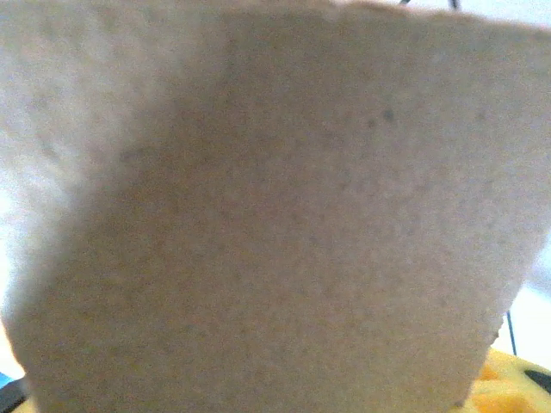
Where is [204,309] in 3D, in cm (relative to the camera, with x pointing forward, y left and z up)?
(4.5, 0.9, -1.3)

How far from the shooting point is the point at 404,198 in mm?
43

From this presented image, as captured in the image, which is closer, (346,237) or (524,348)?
(346,237)

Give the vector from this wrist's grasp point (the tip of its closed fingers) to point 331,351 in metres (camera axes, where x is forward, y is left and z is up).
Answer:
(-0.044, -0.006, 0.014)

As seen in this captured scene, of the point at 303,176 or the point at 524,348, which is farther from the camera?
the point at 524,348

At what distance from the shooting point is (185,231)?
4.1 centimetres

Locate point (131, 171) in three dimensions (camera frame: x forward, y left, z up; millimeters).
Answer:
(38, 16, 4)

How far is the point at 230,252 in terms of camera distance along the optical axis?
0.140 ft

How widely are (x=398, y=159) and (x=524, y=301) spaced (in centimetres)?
13.6

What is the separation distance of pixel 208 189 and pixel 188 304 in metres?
0.016

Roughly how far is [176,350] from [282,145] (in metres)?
0.031

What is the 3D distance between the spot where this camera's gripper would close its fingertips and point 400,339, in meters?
0.049

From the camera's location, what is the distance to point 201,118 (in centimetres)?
3.7

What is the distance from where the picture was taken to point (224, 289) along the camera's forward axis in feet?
0.144

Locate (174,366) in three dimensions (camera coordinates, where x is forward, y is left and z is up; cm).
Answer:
(4.7, 1.4, -2.2)

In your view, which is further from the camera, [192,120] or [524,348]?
[524,348]

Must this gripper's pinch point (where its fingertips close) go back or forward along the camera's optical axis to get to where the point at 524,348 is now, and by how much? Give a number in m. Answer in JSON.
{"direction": "forward", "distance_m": 0.048}

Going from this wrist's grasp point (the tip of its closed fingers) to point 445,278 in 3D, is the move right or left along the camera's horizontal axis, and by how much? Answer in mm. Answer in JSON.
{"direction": "right", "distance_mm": 22}

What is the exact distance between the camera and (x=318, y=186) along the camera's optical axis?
0.041m

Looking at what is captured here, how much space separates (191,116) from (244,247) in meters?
0.017

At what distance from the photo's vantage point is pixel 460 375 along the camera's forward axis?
0.054 metres

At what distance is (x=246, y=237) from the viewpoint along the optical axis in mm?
42

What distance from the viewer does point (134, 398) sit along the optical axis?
4.8 cm

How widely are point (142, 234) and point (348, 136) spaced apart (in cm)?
2.7
